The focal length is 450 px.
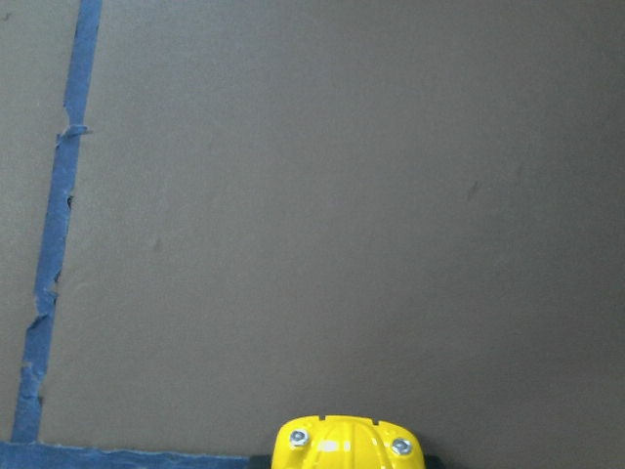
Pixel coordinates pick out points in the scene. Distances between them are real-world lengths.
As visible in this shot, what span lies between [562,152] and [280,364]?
0.14 metres

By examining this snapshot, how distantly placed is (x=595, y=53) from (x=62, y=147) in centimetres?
22.9

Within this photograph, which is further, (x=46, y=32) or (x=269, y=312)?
(x=46, y=32)

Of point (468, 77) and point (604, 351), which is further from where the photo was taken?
point (468, 77)

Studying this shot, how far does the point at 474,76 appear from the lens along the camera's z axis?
0.19 metres

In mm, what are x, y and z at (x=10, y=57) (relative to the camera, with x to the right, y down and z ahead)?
(-134, -80, 200)

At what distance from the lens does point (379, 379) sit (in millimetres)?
167

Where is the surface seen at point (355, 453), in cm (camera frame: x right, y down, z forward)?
(1.3, 6.5, 13.7)

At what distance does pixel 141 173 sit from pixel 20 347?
81 millimetres

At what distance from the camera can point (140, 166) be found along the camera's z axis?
0.616 ft

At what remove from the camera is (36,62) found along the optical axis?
0.20 meters

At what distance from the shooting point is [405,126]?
0.615ft

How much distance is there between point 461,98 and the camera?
0.621ft

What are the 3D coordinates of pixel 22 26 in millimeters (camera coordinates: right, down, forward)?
(-131, -95, 203)

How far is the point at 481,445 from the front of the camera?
16.1cm

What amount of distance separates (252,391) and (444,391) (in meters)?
0.07

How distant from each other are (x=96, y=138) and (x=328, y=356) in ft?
0.43

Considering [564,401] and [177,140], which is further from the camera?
[177,140]

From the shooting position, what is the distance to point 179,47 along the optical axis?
0.651 feet

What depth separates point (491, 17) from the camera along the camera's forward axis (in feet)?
0.65

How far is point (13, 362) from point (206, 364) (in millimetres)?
75
